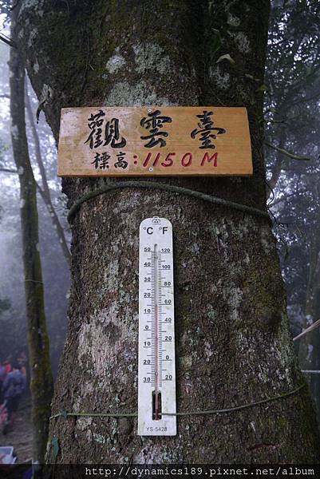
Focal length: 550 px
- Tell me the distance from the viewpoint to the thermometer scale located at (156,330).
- 101.4 cm
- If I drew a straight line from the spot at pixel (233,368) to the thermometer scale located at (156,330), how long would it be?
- 15.6 cm
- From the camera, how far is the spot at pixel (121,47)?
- 115.0 cm
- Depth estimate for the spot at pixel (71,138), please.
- 112.1 cm
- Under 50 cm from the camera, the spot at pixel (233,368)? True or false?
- false
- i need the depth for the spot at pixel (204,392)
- 98.2 cm
